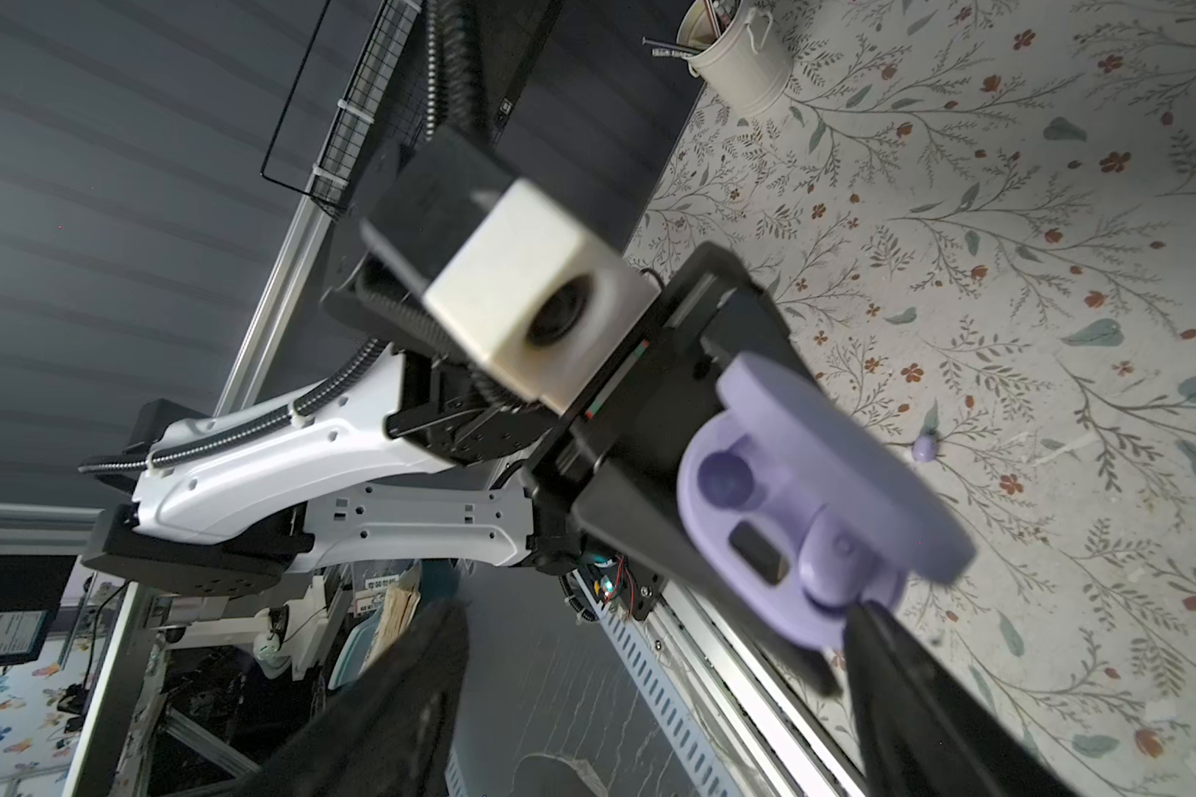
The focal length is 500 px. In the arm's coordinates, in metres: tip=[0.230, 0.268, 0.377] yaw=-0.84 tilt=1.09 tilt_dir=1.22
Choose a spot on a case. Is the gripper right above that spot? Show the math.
Case: at (785, 526)
Spot straight below the gripper: (755, 624)
Error right in the picture ≈ 0.010 m
Error up in the picture ≈ 0.020 m
Picture right, in the arm's axes = (cos(yaw), sin(yaw)) = (cos(-0.84), sin(-0.84)) = (0.667, -0.745)
Picture up, in the arm's axes = (-sin(yaw), cos(yaw)) = (0.745, 0.667)
Move = error right × picture right + error up × picture up = 0.010 × (0.667, -0.745) + 0.020 × (0.745, 0.667) = (0.022, 0.006) m
Target = tip + move = (0.230, 0.268) + (0.022, 0.006) = (0.252, 0.274) m
Length of the move = √(0.022² + 0.006²) = 0.023 m
Lined up (within 0.02 m)? 0.023 ≥ 0.02, so no
